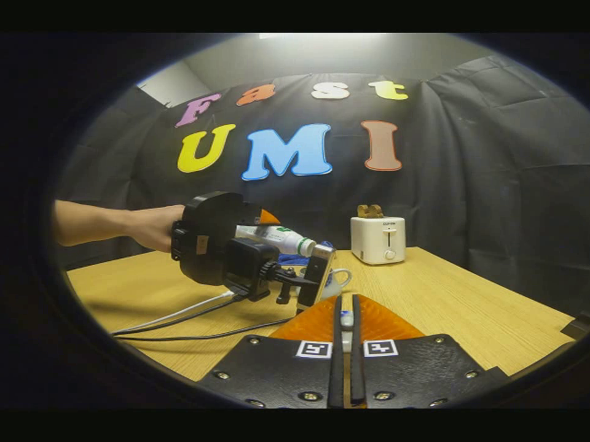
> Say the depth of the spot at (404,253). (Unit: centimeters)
About 45.3cm.
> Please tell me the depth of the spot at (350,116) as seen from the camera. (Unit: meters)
About 0.632m.
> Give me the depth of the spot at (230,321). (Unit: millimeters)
About 225mm.
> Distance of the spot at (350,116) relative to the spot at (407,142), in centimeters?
About 26.6cm.
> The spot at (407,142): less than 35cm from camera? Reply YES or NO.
NO.
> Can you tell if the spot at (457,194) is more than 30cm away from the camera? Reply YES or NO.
YES.
